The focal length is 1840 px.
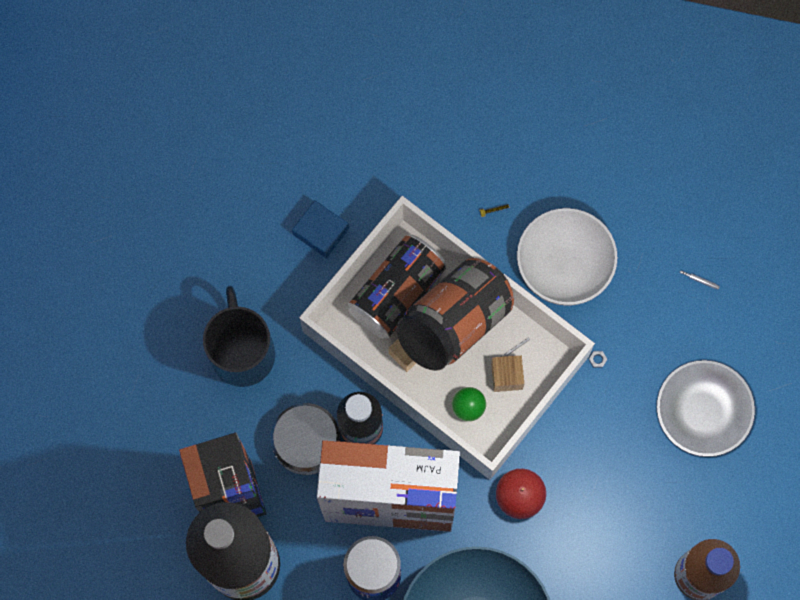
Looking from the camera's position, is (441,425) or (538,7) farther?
(538,7)

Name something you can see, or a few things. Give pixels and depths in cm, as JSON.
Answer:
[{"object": "jar", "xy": [455, 314], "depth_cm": 217.9}, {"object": "bowl", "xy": [567, 256], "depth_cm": 233.2}]

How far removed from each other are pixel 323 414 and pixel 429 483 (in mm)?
243

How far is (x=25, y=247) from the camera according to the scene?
92.27 inches

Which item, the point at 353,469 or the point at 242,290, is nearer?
the point at 353,469

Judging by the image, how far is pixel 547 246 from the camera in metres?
2.334

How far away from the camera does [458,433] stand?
7.472 ft

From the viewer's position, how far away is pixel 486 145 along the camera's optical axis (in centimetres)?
237.3

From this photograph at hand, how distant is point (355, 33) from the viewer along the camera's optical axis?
2.413m

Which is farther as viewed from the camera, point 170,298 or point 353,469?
point 170,298

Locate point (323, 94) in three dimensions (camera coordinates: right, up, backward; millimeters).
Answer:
(-100, 268, -2392)

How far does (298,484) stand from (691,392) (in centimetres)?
50.2

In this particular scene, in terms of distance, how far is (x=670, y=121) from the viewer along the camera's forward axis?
7.808 ft

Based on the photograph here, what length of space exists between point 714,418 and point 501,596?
0.346m

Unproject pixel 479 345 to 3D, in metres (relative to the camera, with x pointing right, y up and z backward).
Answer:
(0.100, -0.057, -2.305)

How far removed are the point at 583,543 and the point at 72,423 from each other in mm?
650

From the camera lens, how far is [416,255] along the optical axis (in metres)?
2.266

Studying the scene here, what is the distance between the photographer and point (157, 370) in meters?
2.303
